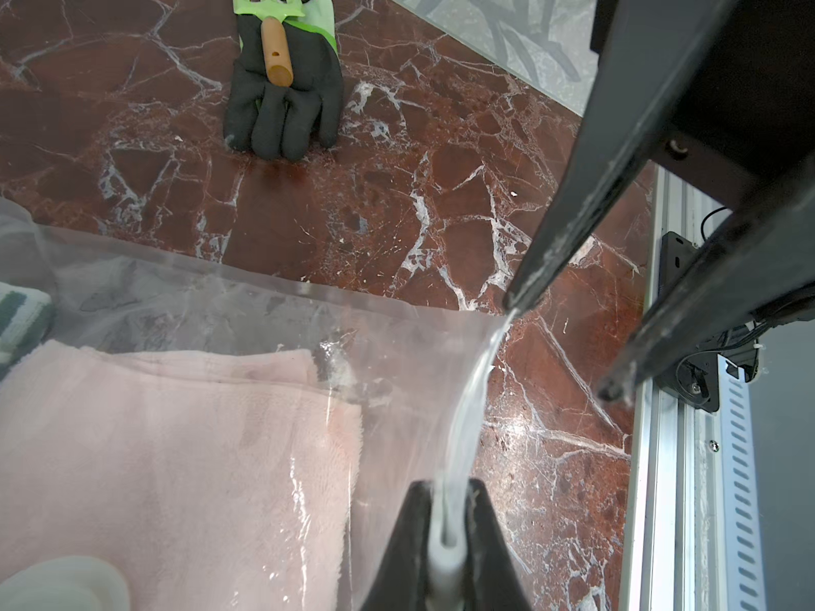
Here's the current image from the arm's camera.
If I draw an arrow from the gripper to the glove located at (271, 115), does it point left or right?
left

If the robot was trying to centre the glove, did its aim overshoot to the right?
yes

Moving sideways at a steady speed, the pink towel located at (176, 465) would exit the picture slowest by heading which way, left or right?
right

